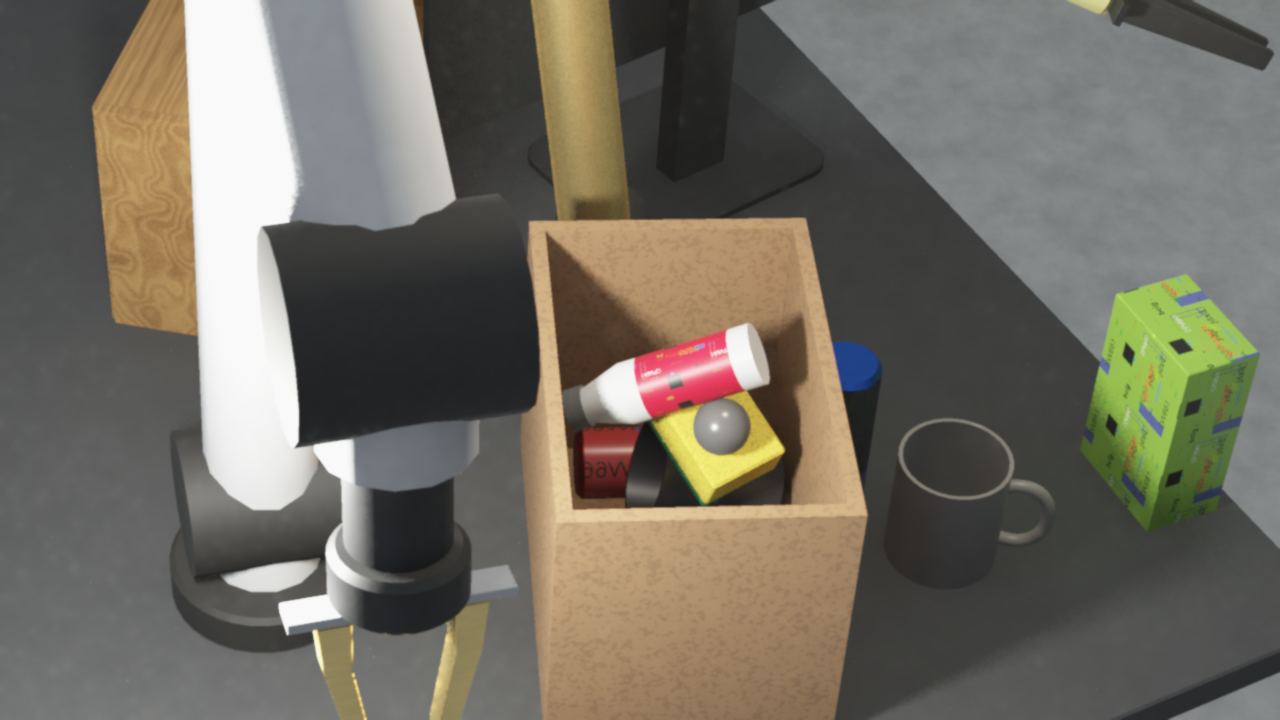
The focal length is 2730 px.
Of the pair point <700, 637> and the monitor at pixel <663, 143>, the one farther out is the monitor at pixel <663, 143>.
The depth at the ball at pixel <721, 427> is 1.87 m.
In this image, the depth of the box at pixel <1168, 401> is roughly 1.99 m.
Going straight from the ball at pixel <721, 427> to the bottle at pixel <670, 380> covers 0.05 m.
A string stretched from the monitor at pixel <663, 143> to point <596, 318> would measure 0.35 m.
From the lens, the bottle at pixel <670, 380> is about 1.86 m away.
Relative to the camera, point <403, 42> sits at a depth of 1.28 m.
The z-distance from the camera to point <826, 72> is 3.57 m.
